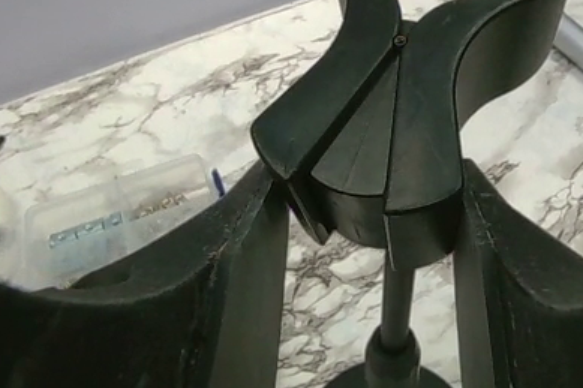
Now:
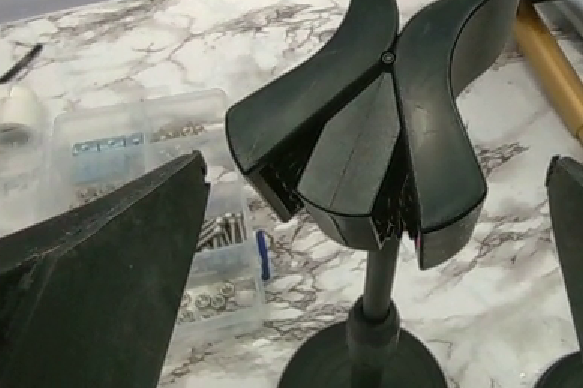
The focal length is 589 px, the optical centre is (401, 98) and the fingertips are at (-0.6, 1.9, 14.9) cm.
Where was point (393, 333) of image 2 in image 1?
[413, 365]
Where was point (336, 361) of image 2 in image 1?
out of view
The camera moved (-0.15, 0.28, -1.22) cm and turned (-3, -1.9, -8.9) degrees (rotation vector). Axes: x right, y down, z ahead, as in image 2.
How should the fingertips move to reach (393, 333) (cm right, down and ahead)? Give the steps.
Match in image 1: (413, 365)
Lens distortion: too large to triangulate
Depth by eye ≈ 26.3 cm
Right of the camera = (x − centre x) × depth / focal length = (393 − 401) × 26.3 / 589 = -0.4 cm
Down from the camera = (y − centre y) × depth / focal length = (333 − 98) × 26.3 / 589 = 10.5 cm
Offset = (right, down, depth) − fingertips = (-0.4, 10.5, 26.3) − (-0.6, 1.9, 14.9) = (0.2, 8.6, 11.4) cm
Between the fingers? no
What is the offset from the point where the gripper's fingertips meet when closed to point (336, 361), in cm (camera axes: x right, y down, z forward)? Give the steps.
Match in image 1: out of view, so can't triangulate
Depth by eye ≈ 37.1 cm
Right of the camera = (x − centre x) × depth / focal length = (336 − 401) × 37.1 / 589 = -4.1 cm
Down from the camera = (y − centre y) × depth / focal length = (361 − 98) × 37.1 / 589 = 16.6 cm
Offset = (right, down, depth) − fingertips = (-4.1, 16.6, 37.1) − (-0.6, 1.9, 14.9) = (-3.5, 14.7, 22.2) cm
Between the fingers? no
